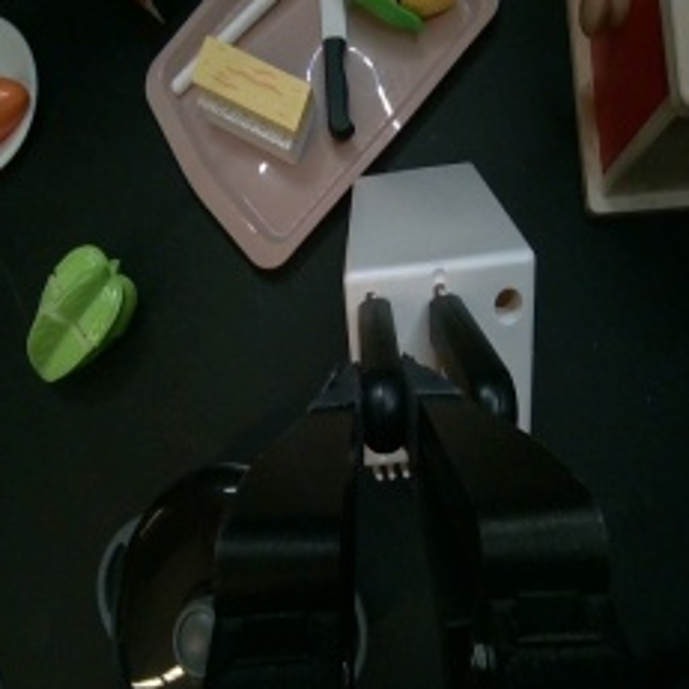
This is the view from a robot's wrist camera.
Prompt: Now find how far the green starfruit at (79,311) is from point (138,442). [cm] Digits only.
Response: 8

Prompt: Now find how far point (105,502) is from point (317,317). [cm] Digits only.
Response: 18

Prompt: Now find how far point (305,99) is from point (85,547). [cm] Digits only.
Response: 28

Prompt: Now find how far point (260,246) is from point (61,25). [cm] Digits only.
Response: 23

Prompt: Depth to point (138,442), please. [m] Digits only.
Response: 0.34

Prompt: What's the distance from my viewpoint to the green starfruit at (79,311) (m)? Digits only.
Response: 0.32

